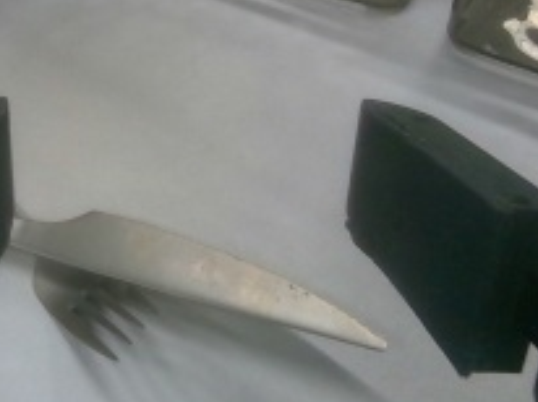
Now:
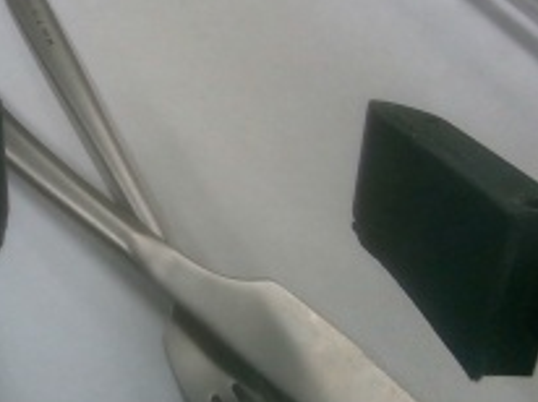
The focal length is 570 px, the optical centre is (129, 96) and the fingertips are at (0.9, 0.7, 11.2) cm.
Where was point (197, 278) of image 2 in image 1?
[42, 230]
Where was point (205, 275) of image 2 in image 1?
[48, 226]
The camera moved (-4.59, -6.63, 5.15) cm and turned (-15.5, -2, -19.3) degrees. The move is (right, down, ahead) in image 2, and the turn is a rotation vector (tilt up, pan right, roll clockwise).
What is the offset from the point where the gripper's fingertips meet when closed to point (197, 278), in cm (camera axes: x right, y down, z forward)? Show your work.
Match in image 1: (42, 230)
Lens distortion: small
Corrected for the turn = (42, 230) rotated by (15.5, 2, 19.3) degrees = (51, 44)
Shift in y = 44 − 278 = -234 px
Pixels from centre = 44 − 96 = -52 px
Depth = (focal length × move down − pixels from centre × move ahead) / shift = (570 × (-6.63) − (-52) × 5.15) / (-234) = (-3779.1 − (-267.8)) / (-234) = -3511.3 / (-234) = 15.0 cm
Right of the camera = (x − centre x) × depth / focal length = (197 − 129) × 15.0 / 570 = 1.8 cm
Down from the camera = (y − centre y) × depth / focal length = (278 − 96) × 15.0 / 570 = 4.8 cm
Offset = (right, down, depth) − fingertips = (1.8, 4.8, 15.0) − (0.9, 0.7, 11.2) = (0.9, 4.1, 3.8) cm
Would closing now pinch that exact spot? no
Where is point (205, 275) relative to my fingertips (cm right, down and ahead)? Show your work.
Match in image 1: (48, 226)
Lens distortion: small
Corrected for the turn = (48, 226) rotated by (15.5, 2, 19.3) degrees = (57, 42)
Shift in y = 42 − 275 = -233 px
Pixels from centre = 42 − 96 = -54 px
Depth = (focal length × move down − pixels from centre × move ahead) / shift = (570 × (-6.63) − (-54) × 5.15) / (-233) = (-3779.1 − (-278.1)) / (-233) = -3501 / (-233) = 15.0 cm
Right of the camera = (x − centre x) × depth / focal length = (205 − 129) × 15.0 / 570 = 2.0 cm
Down from the camera = (y − centre y) × depth / focal length = (275 − 96) × 15.0 / 570 = 4.7 cm
Offset = (right, down, depth) − fingertips = (2.0, 4.7, 15.0) − (0.9, 0.7, 11.2) = (1.1, 4.0, 3.8) cm
Would closing now pinch that exact spot? no
